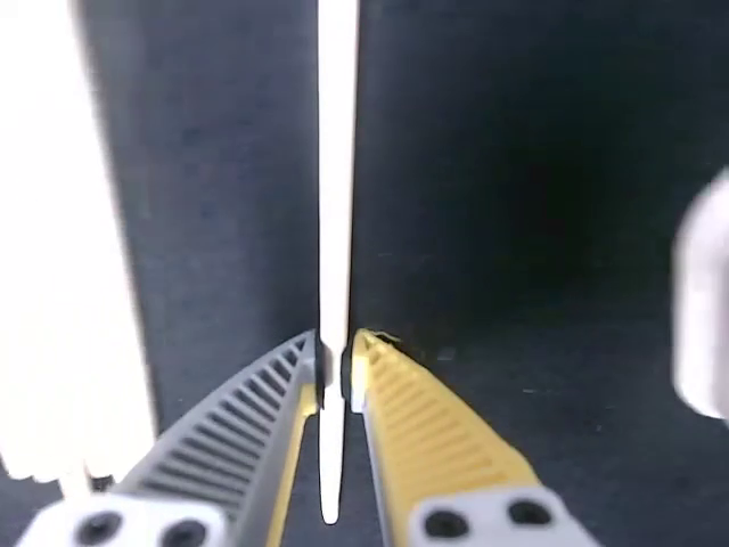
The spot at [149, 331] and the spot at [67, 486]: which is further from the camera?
spot at [67, 486]
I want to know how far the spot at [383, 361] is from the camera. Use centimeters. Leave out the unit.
11.3
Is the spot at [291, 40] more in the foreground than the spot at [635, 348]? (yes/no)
yes
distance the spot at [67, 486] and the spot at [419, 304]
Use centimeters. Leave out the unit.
11.5
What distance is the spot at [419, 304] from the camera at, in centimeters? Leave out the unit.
11.6
